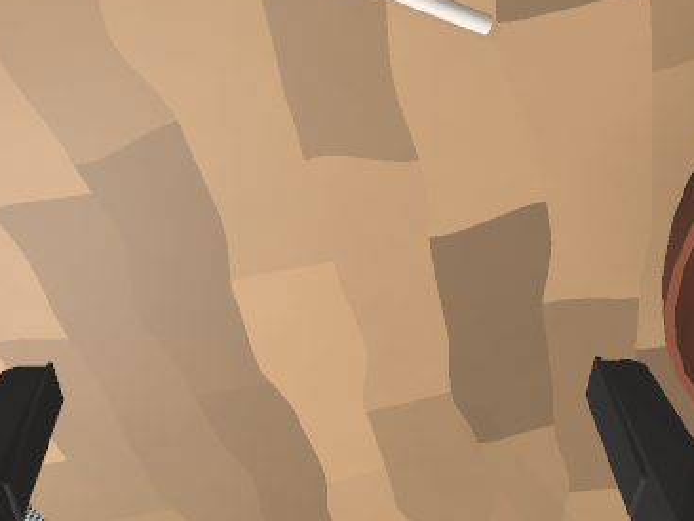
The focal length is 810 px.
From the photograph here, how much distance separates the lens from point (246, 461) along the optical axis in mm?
402

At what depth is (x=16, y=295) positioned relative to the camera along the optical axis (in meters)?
0.330

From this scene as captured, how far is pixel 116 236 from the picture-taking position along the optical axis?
31.1 centimetres

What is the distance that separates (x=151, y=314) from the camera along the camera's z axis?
33.8cm

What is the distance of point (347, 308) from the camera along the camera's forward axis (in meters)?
0.338

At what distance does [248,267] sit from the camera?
322 millimetres

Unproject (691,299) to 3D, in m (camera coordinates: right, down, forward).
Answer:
(0.122, 0.014, 0.292)

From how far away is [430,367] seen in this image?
0.361 m

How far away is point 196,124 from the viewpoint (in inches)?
11.05

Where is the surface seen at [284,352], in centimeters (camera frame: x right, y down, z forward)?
(-2.8, 4.0, 35.4)

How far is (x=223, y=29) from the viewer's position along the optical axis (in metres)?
0.259
